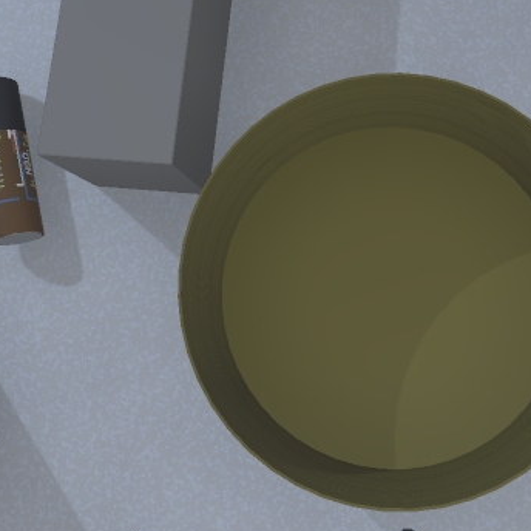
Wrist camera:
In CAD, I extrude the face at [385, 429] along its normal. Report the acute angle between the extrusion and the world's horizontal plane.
About 90 degrees.

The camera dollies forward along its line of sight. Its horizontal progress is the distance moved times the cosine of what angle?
About 80 degrees.

